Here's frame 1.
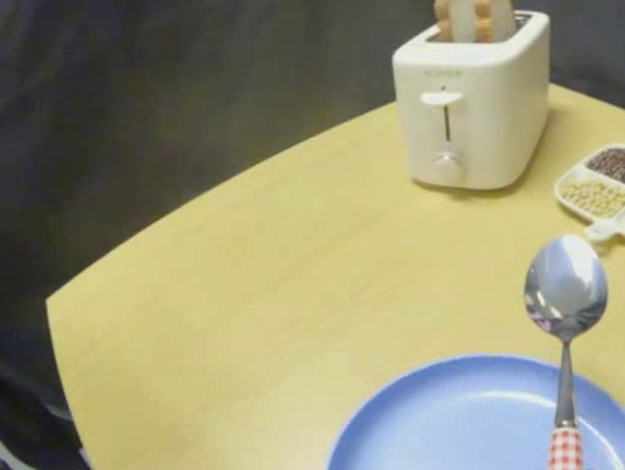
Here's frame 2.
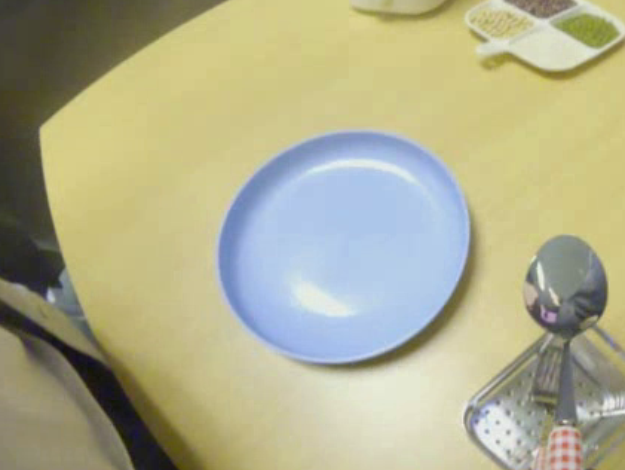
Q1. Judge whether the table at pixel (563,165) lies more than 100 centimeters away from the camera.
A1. Nope

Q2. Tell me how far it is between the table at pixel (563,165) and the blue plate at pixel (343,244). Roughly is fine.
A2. 21 centimeters

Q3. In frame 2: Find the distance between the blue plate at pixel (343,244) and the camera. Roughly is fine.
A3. 41 centimeters

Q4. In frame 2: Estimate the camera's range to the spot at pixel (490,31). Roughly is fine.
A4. 47 centimeters

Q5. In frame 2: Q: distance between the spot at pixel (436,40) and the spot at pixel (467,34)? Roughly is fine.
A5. 3 centimeters

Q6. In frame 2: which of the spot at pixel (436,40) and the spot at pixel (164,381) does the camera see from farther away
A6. The spot at pixel (436,40)

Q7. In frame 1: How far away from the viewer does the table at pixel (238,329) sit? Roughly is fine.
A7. 45 centimeters

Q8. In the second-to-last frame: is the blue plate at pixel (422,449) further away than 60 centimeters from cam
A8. Nope

